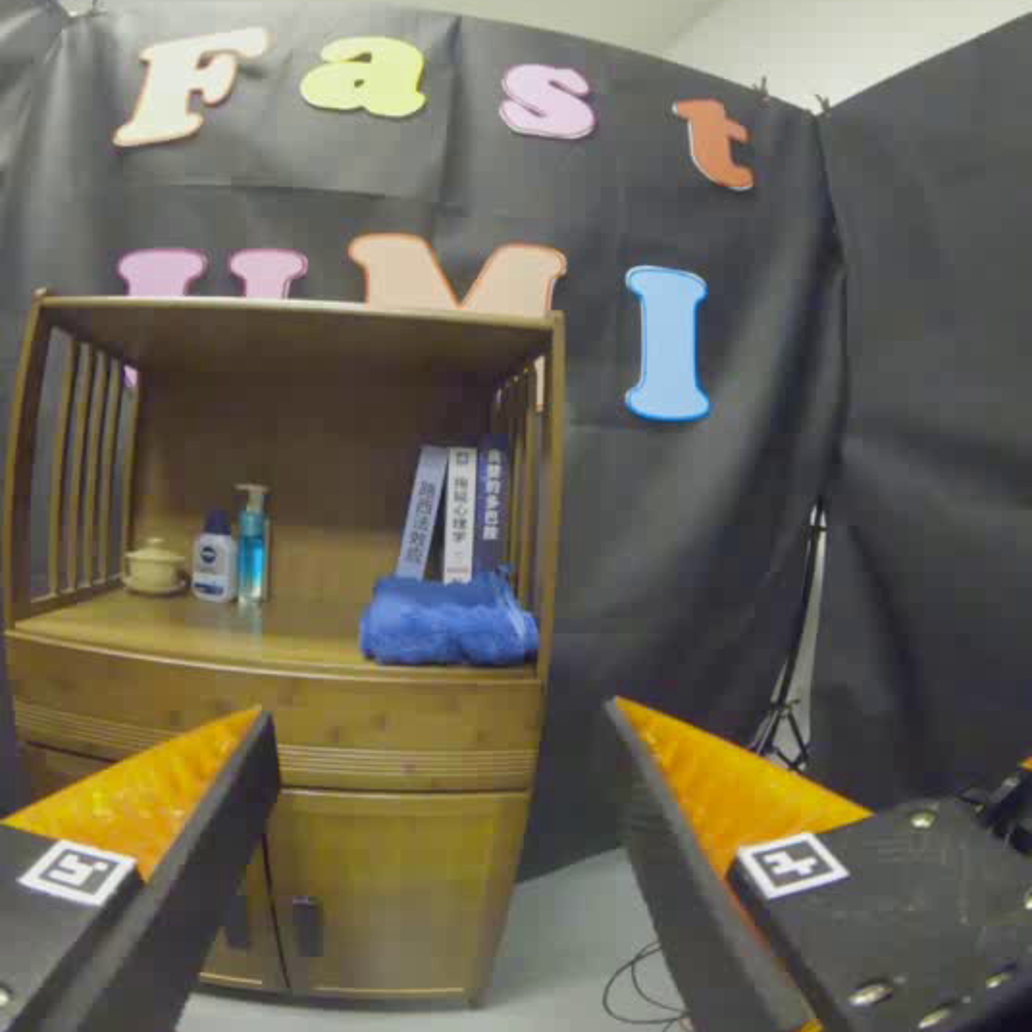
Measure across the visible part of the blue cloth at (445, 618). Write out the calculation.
Actual size ≈ 16.4 cm
Endpoints: (362, 618), (532, 618)
Size in the image = 532 - 362 = 170 px
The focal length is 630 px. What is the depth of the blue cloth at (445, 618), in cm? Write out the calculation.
Depth = focal length × actual size / size in the image = 630 × 16.4 / 170 = 60.8 cm
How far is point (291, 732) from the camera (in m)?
0.542
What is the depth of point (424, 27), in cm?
97.9
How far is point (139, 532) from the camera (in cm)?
89.1
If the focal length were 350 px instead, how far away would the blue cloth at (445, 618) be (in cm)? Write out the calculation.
Depth = focal length × actual size / size in the image = 350 × 16.4 / 170 = 33.8 cm
